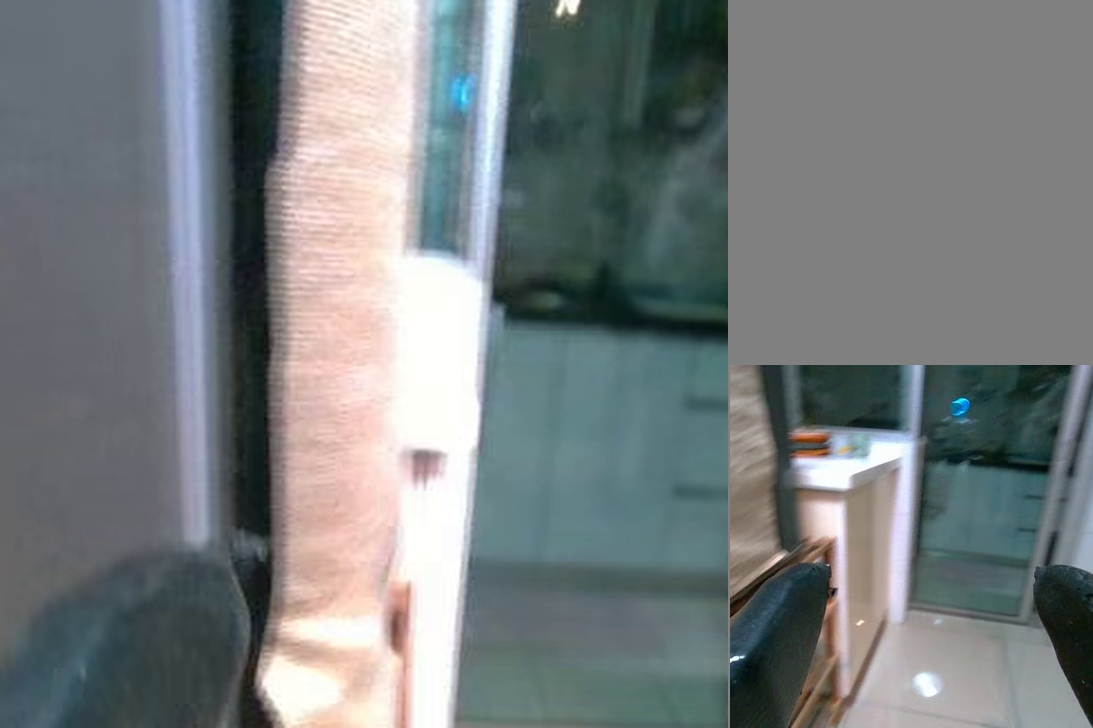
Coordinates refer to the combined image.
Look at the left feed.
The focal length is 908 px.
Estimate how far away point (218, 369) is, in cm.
19.8
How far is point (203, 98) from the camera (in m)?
0.18
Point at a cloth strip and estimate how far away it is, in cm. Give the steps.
Location: (340, 402)
Opposite edges: (274, 487), (401, 492)
Size in the image = √((401 − 274)² + (492 − 487)²) = 127 px
Physical size ≈ 3.1 cm
Distance = focal length × physical size / size in the image = 908 × 3.1 / 127 = 22.2 cm
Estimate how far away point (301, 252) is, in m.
0.19
